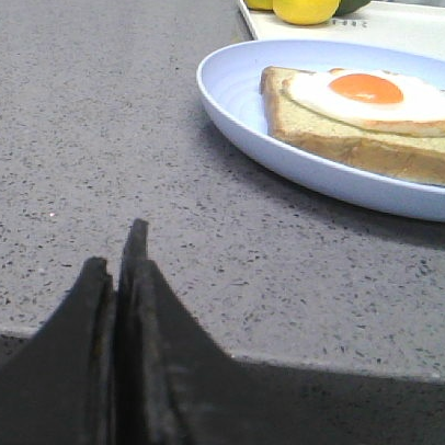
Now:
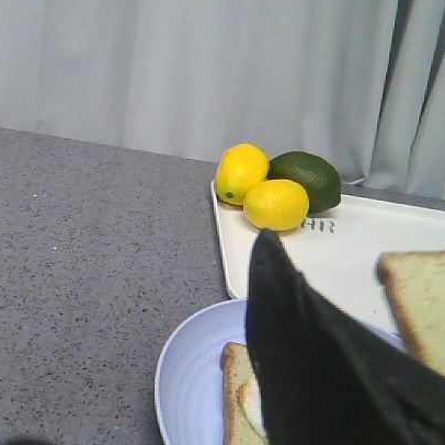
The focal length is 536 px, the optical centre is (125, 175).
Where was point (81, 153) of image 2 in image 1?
out of view
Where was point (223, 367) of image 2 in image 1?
[263, 88]
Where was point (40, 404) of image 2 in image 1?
[81, 114]
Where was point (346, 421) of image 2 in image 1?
on the gripper
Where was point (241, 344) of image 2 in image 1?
[280, 67]
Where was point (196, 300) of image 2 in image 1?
hidden
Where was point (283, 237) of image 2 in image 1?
[315, 29]
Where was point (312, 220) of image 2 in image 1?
[344, 21]
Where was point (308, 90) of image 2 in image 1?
out of view
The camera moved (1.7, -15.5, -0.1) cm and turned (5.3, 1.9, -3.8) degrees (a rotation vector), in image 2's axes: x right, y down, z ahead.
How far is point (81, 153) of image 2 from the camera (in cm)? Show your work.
In image 1: out of view, so can't triangulate
Depth by eye ≈ 72.3 cm
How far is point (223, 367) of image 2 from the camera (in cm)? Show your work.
In image 1: (263, 88)
Lens distortion: small
With the camera's turn undone = (263, 88) rotated by (-5.3, -1.9, 3.8) degrees = (247, 147)
Disparity in y = 147 − 367 = -220 px
Pixels from centre = 147 − 175 = -28 px
Depth = (focal length × move down − pixels from centre × move ahead) ÷ disparity = (536 × (-15.5) − (-28) × (-0.1)) ÷ (-220) = (-8308 − 2.8) ÷ (-220) = -8310.8 ÷ (-220) = 37.8 cm
